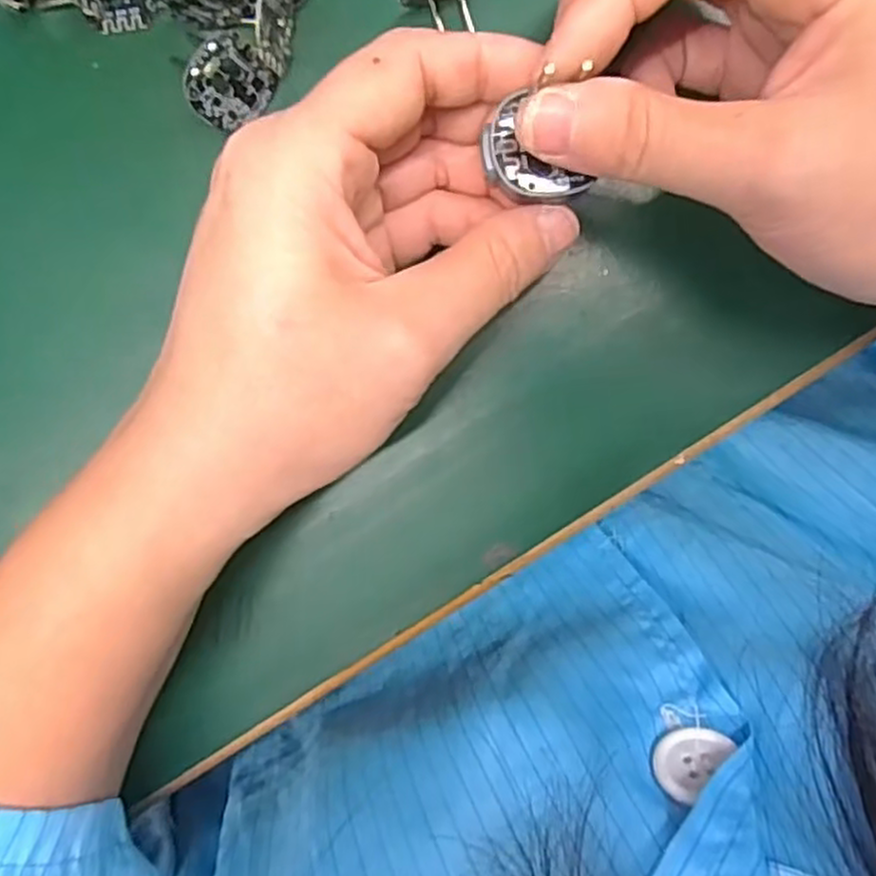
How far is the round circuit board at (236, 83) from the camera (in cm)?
20.3
